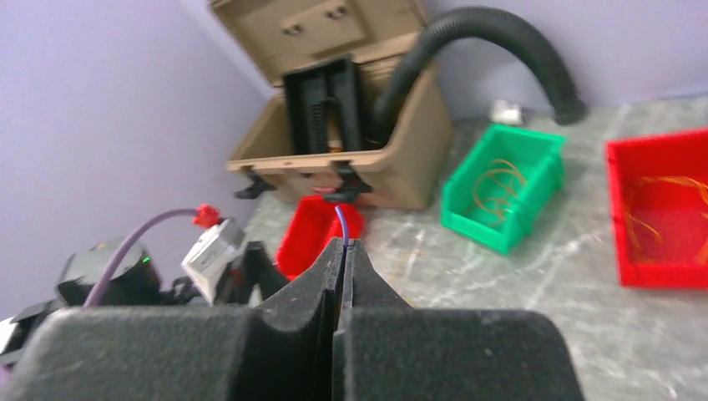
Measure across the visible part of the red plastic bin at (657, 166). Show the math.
Actual size ≈ 18.2 cm
Edges: (657, 136), (657, 287)
Apparent size = 287 - 136 = 151 px
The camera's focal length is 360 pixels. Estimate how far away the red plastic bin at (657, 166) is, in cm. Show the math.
Depth = focal length · actual size / apparent size = 360 · 18.2 / 151 = 43.4 cm
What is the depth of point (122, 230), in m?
0.76
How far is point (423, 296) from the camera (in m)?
0.56
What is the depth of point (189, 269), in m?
0.32
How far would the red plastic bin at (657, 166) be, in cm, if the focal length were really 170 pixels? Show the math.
Depth = focal length · actual size / apparent size = 170 · 18.2 / 151 = 20.5 cm
